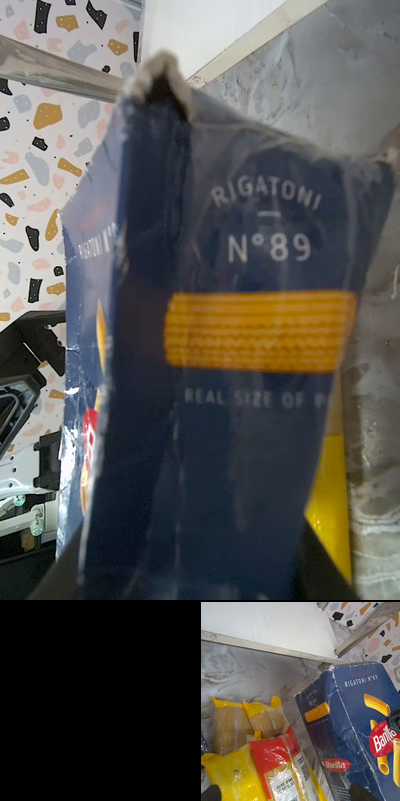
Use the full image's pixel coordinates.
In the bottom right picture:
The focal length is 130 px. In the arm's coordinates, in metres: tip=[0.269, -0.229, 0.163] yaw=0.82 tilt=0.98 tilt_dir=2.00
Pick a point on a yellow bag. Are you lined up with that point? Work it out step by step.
Yellow bag: pixel (237, 787)
Going straight down, the gripper lands at: (245, 787)
Offset right in the picture ≈ -0.010 m
Offset up in the picture ≈ 0.000 m
Picture right, in the arm's axes = (cos(yaw), sin(yaw)) = (cos(0.82), sin(0.82)) = (0.682, 0.731)
Picture up, in the arm's axes = (-sin(yaw), cos(yaw)) = (-0.731, 0.682)
Move = offset right × picture right + offset up × picture up = -0.010 × (0.682, 0.731) + 0.000 × (-0.731, 0.682) = (-0.007, -0.007) m
Goal = tip + move = (0.269, -0.229) + (-0.007, -0.007) = (0.262, -0.236) m
Length of the move = √((-0.007)² + (-0.007)²) = 0.010 m
Lined up (within 0.02 m)? 0.010 < 0.02, so yes
